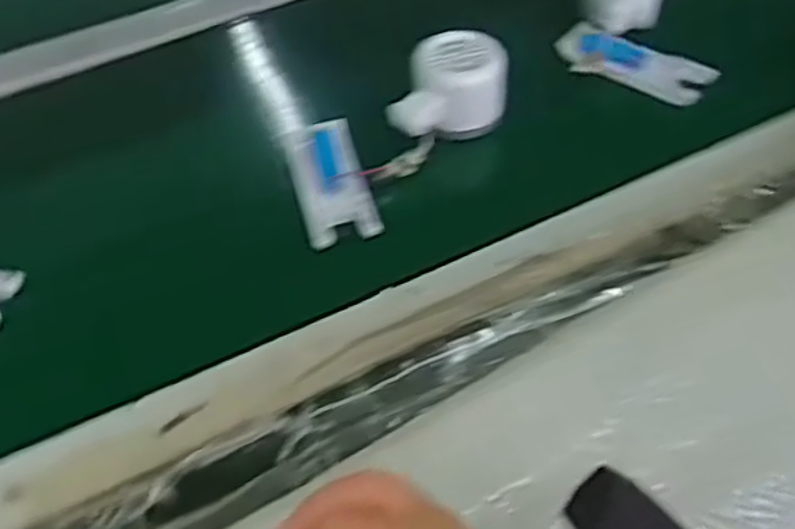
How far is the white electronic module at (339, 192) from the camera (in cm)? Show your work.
Opposite edges: (330, 120), (366, 239)
True size ≈ 8.0 cm
Size in pixels = √((366 - 330)² + (239 - 120)²) = 124 px
Focal length ≈ 860 px
Distance = focal length × true size / size in pixels = 860 × 8.0 / 124 = 55.5 cm
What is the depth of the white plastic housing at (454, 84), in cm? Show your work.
Opposite edges: (387, 108), (505, 108)
True size ≈ 7.9 cm
Size in pixels = 505 - 387 = 118 px
Distance = focal length × true size / size in pixels = 860 × 7.9 / 118 = 57.6 cm
